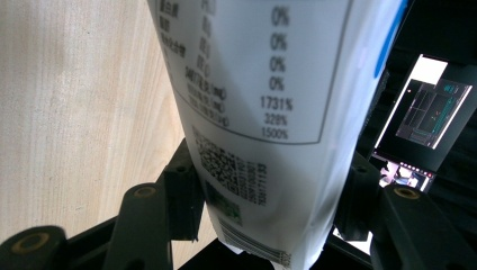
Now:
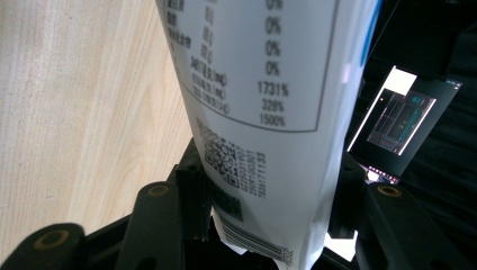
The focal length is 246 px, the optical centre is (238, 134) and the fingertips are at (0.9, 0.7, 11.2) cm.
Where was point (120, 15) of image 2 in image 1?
[135, 25]
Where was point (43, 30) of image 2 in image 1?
[63, 47]
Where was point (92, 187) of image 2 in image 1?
[119, 197]
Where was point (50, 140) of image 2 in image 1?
[76, 153]
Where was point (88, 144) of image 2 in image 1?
[112, 155]
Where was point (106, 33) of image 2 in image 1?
[122, 44]
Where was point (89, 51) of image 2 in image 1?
[107, 63]
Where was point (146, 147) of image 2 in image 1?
[168, 156]
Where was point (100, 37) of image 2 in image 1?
[117, 49]
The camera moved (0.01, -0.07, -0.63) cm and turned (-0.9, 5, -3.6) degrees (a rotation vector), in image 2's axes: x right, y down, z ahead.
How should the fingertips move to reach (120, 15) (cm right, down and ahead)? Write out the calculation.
Same point in image 1: (135, 25)
Lens distortion: small
Corrected for the turn = (135, 25) rotated by (0.9, -5, 3.6) degrees = (116, 8)
Disparity in y = 8 - 15 = -7 px, too small to triangulate
Depth ~ 17.9 cm
Right of the camera = (x - centre x) * depth / focal length = (120 - 238) * 17.9 / 246 = -8.6 cm
Down from the camera = (y - centre y) * depth / focal length = (15 - 134) * 17.9 / 246 = -8.7 cm
Offset = (right, down, depth) - fingertips = (-8.6, -8.7, 17.9) - (0.9, 0.7, 11.2) = (-9.5, -9.4, 6.7) cm
Between the fingers? no
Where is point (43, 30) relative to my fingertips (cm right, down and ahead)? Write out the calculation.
Same point in image 1: (63, 47)
Lens distortion: small
Corrected for the turn = (63, 47) rotated by (0.9, -5, 3.6) degrees = (34, 24)
Disparity in x = 34 - 43 = -9 px, too small to triangulate
Depth ~ 14.4 cm
Right of the camera ~ -11.6 cm
Down from the camera ~ -6.2 cm
Offset = (right, down, depth) - fingertips = (-11.6, -6.2, 14.4) - (0.9, 0.7, 11.2) = (-12.5, -6.9, 3.2) cm
Between the fingers? no
